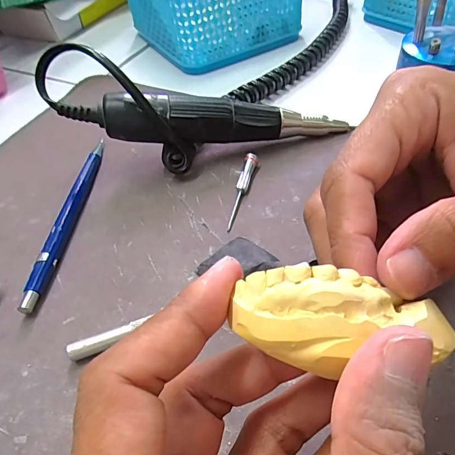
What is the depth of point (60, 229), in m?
0.214
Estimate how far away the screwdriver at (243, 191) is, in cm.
22.6
